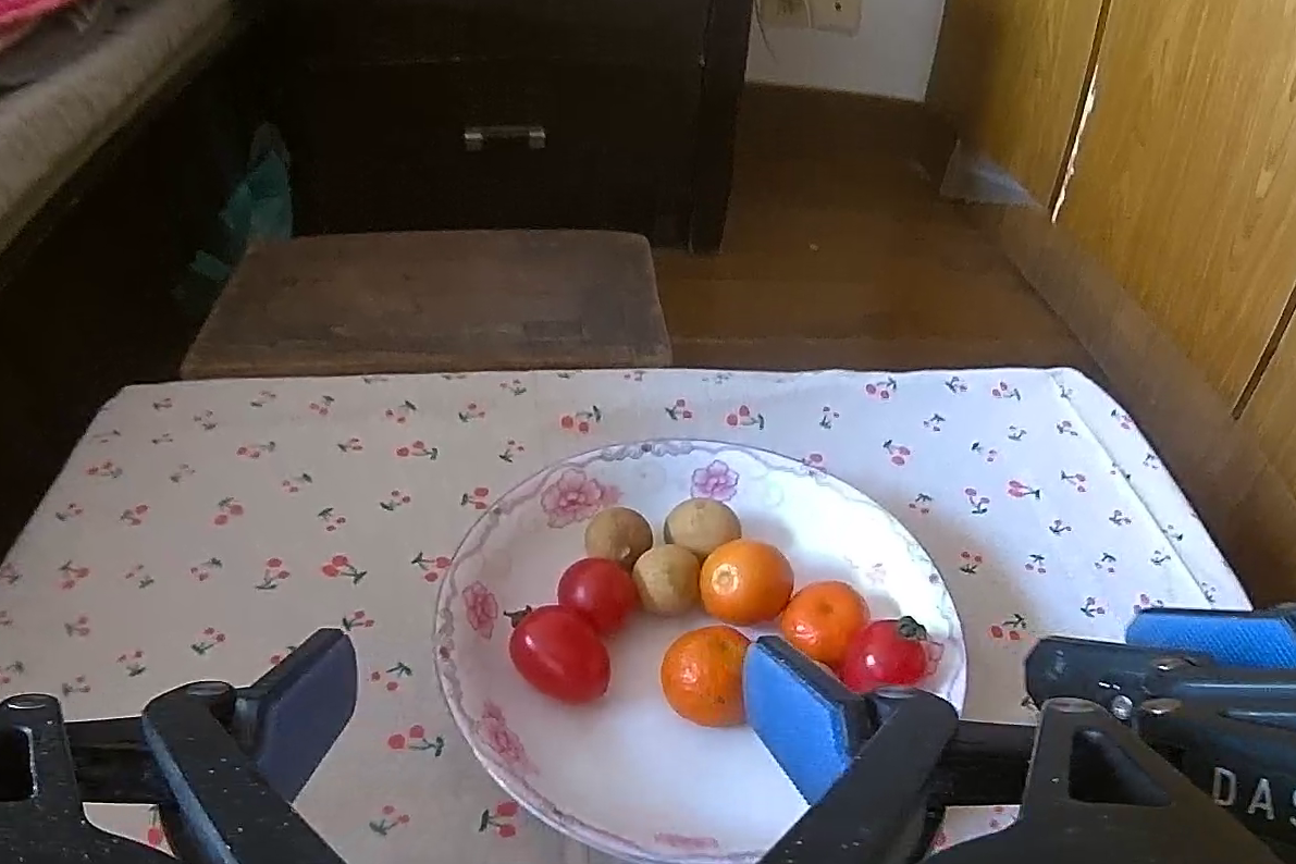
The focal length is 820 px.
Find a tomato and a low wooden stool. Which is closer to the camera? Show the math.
Tomato: pixel (555, 646), depth ≈ 26.5 cm
Low wooden stool: pixel (380, 303), depth ≈ 47.2 cm
Depths: 26.5 < 47.2
Closer: tomato
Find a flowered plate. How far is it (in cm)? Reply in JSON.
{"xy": [652, 789], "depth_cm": 24.9}
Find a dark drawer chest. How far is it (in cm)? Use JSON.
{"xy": [518, 47], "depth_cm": 81.5}
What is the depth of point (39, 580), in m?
0.304
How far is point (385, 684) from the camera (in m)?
0.284
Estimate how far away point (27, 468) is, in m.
0.392
